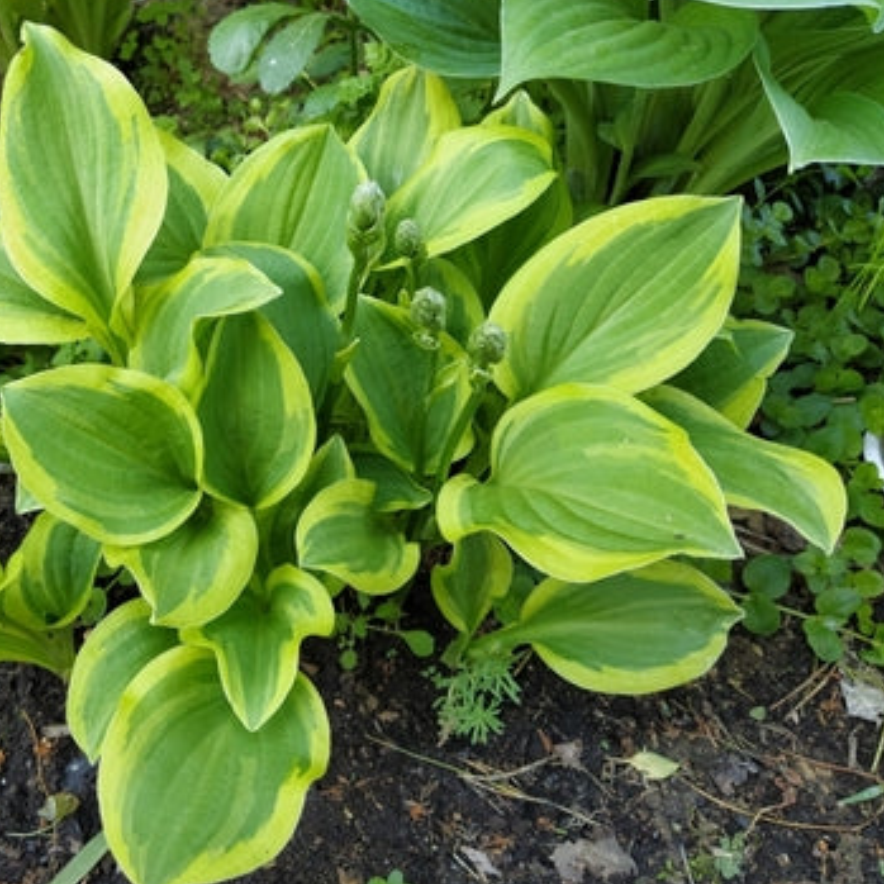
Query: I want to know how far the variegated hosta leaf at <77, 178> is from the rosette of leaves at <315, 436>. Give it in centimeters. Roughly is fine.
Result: roughly 16 cm
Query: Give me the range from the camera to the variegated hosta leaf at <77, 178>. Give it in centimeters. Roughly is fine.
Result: roughly 77 cm
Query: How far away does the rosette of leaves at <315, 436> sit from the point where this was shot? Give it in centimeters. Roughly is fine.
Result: roughly 73 cm
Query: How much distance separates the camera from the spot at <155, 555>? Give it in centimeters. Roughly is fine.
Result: roughly 73 cm
